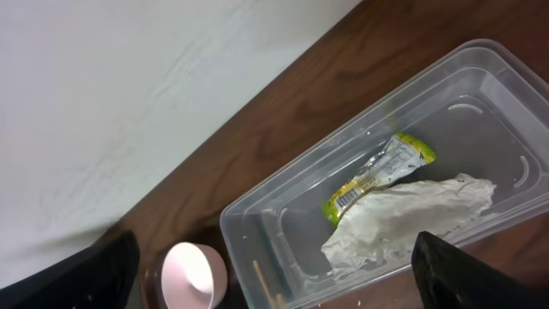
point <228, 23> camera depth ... 32cm.
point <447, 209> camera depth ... 28cm.
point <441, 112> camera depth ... 31cm.
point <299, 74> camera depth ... 42cm.
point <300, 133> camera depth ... 40cm.
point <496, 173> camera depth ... 27cm.
